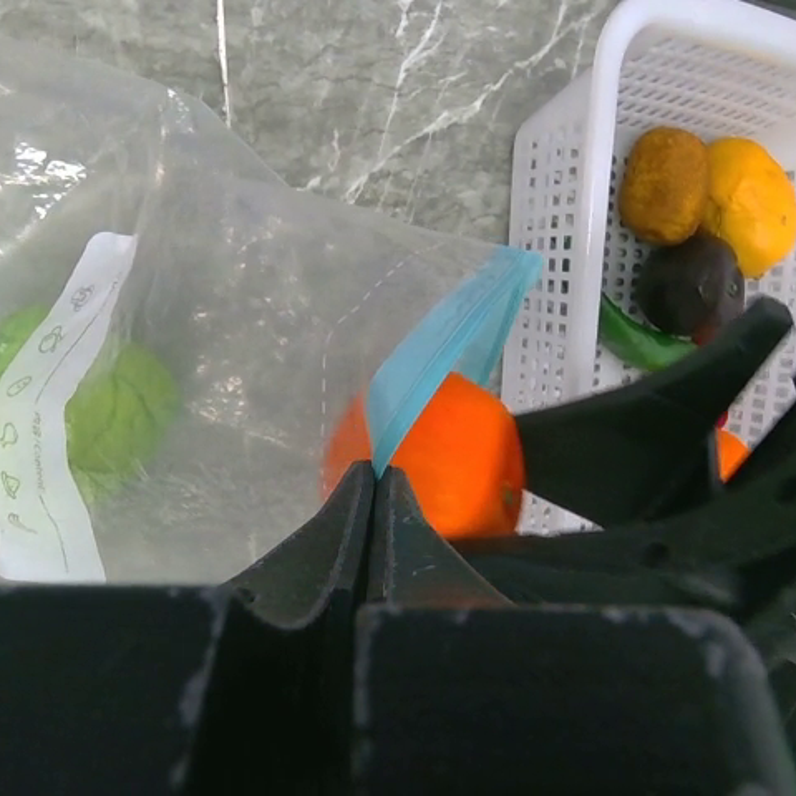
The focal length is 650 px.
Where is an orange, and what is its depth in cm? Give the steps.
Location: (753, 206)
Edge pixels: (708, 157), (790, 252)
Size in pixels = sqrt((790 - 708)^2 + (252 - 157)^2) = 125 px
True size ≈ 8.1 cm
Depth = focal length * true size / size in pixels = 650 * 8.1 / 125 = 42.1 cm
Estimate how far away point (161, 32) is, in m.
0.273
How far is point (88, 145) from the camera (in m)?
0.267
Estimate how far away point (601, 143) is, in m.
0.269
